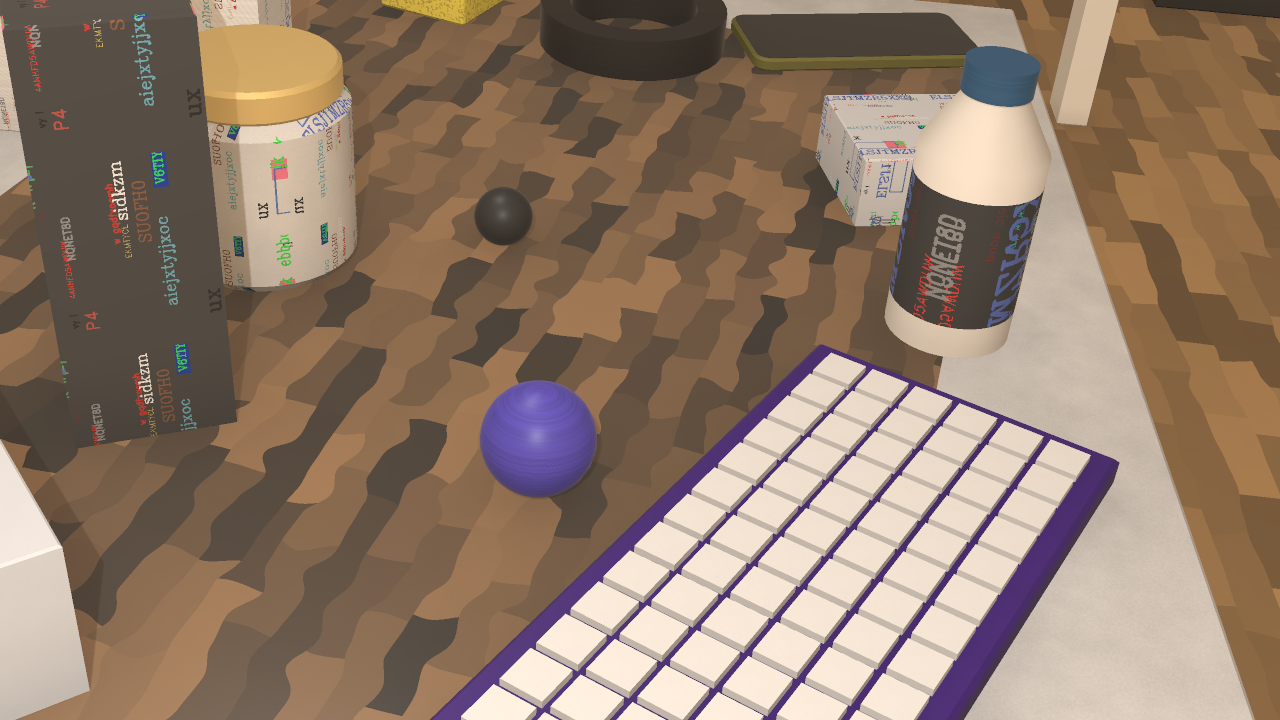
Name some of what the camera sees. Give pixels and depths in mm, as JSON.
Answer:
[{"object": "jar", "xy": [279, 154], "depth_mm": 626}]

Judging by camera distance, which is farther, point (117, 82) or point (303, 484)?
point (303, 484)

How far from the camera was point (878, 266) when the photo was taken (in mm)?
721

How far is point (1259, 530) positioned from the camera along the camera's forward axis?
2008mm

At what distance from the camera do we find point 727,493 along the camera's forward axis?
0.547 metres

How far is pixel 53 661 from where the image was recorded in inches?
18.03

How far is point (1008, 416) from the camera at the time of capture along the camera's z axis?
24.73 inches

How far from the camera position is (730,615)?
19.52 inches

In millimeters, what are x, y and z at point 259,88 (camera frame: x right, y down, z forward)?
(-154, -110, 617)

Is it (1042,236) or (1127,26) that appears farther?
(1127,26)

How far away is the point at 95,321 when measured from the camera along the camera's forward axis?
21.36 inches

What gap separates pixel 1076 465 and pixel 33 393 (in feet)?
1.319

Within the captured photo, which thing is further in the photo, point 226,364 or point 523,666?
point 226,364

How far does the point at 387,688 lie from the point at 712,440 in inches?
6.92

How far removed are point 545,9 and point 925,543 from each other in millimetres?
476

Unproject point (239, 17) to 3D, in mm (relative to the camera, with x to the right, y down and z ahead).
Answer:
(-192, -164, 733)

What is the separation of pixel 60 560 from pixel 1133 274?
2333mm

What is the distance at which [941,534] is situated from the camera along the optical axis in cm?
53.7
